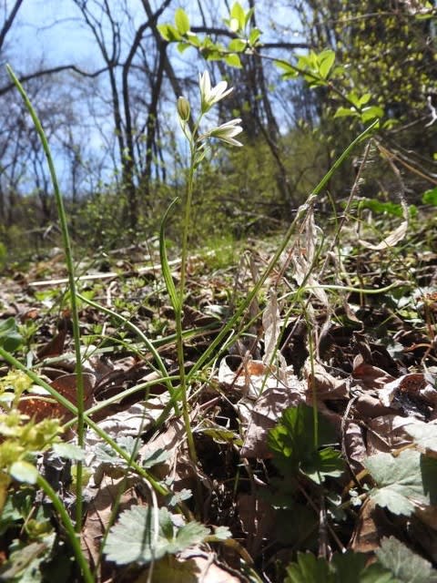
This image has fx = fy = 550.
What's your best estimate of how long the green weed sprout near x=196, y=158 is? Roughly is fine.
5 inches
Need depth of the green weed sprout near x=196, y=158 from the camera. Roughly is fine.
7 inches
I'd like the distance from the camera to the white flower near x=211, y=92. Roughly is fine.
8 inches
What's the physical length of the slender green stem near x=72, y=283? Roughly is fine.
6 inches
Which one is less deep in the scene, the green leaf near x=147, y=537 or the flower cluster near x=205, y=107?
the green leaf
